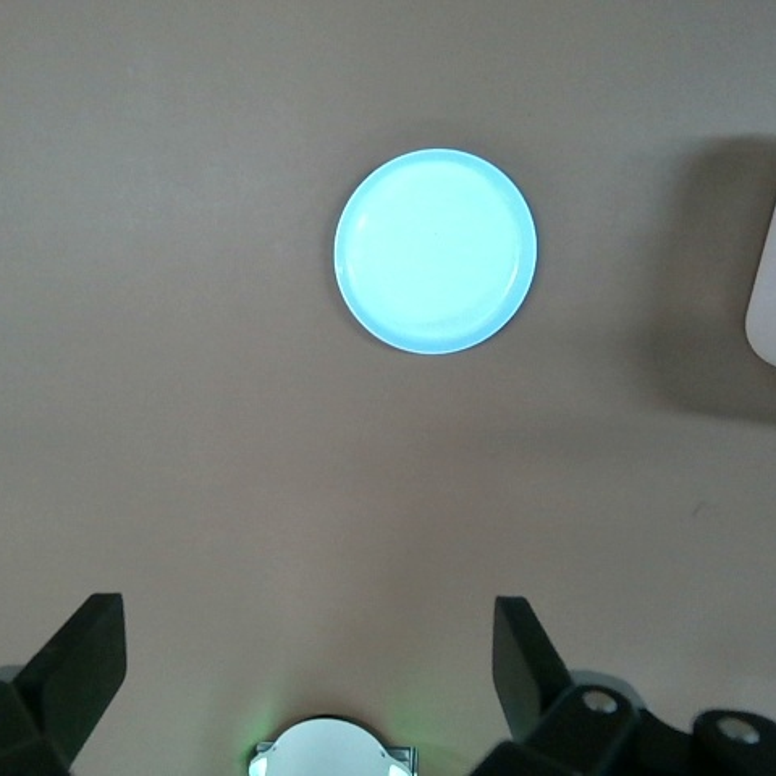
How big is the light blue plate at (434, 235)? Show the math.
True size ≈ 18.4 cm
Opposite edges: (435, 149), (435, 353)
Size in the image = 353 − 149 = 204 px
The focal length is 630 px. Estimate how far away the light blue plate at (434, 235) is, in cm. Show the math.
Distance from the camera = focal length × true size / size in the image = 630 × 18.4 / 204 = 56.8 cm
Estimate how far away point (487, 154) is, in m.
0.570
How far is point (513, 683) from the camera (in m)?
0.133
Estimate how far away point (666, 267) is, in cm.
58.2
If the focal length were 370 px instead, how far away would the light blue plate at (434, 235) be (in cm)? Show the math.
Distance from the camera = focal length × true size / size in the image = 370 × 18.4 / 204 = 33.4 cm
